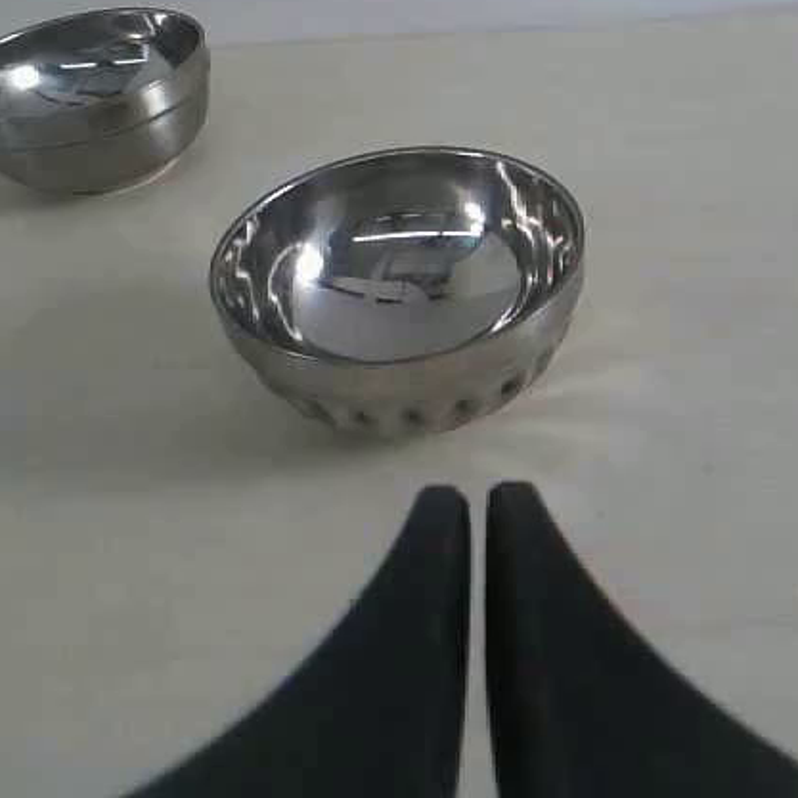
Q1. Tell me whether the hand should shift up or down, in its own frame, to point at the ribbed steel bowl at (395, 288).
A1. down

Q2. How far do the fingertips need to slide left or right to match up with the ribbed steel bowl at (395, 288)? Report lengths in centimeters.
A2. 3.1 cm left

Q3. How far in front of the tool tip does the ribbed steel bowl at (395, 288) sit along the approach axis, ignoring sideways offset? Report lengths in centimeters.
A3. 24.2 cm

